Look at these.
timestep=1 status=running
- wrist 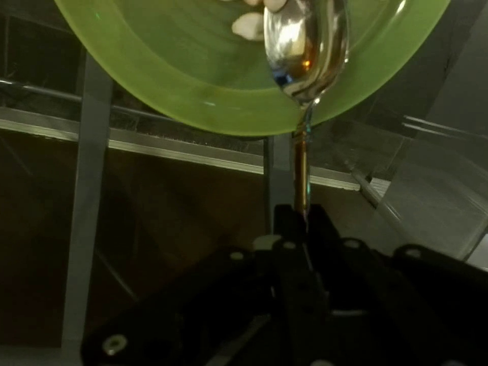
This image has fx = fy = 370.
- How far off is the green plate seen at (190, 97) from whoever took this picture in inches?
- 7.8 inches
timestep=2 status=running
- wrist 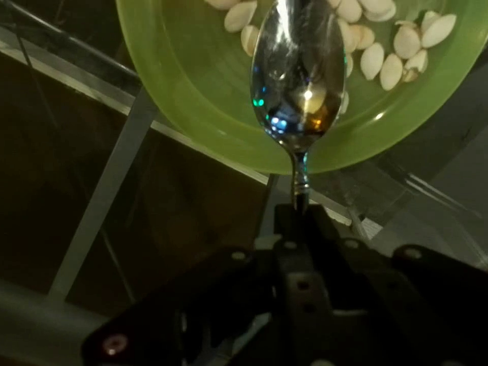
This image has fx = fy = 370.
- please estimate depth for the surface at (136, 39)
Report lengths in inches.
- 7.6 inches
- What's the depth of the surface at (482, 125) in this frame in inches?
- 9.5 inches
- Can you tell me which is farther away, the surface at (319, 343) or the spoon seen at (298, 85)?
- the spoon seen at (298, 85)
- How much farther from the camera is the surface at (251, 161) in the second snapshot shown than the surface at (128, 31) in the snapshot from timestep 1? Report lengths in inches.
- 2.2 inches
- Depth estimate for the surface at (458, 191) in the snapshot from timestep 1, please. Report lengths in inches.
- 10.5 inches
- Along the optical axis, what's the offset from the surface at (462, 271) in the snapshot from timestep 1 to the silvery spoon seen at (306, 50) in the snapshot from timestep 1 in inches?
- 2.2 inches
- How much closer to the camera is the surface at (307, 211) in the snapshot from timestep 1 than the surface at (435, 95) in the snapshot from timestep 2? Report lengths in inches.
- 2.2 inches
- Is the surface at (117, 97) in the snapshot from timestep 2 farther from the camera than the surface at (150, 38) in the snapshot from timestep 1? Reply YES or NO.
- YES
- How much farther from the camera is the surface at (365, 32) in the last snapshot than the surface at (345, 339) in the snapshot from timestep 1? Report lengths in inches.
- 4.7 inches
